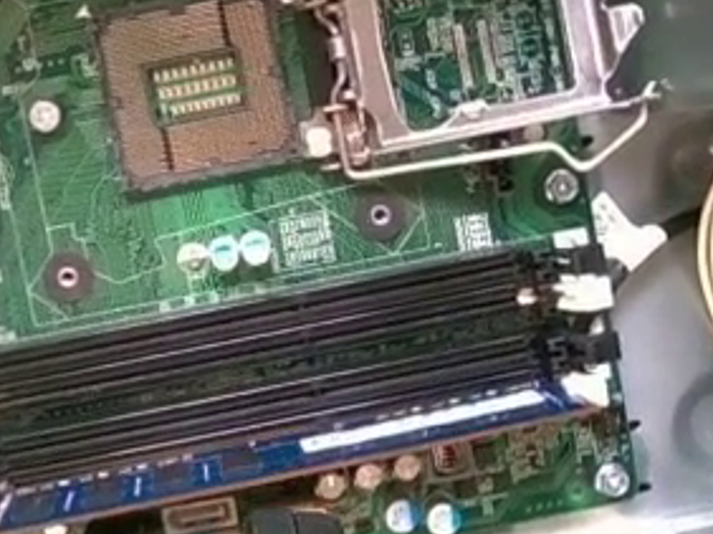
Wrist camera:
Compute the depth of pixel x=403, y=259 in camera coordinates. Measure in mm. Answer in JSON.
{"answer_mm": 242}
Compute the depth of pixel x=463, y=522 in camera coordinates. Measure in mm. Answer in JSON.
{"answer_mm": 251}
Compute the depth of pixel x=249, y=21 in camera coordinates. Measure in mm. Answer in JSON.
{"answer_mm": 229}
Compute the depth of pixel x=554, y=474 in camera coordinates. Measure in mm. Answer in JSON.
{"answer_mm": 253}
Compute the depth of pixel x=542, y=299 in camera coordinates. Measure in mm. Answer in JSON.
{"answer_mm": 236}
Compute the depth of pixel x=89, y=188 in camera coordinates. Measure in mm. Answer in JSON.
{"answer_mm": 230}
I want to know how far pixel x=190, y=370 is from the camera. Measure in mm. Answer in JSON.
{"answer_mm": 232}
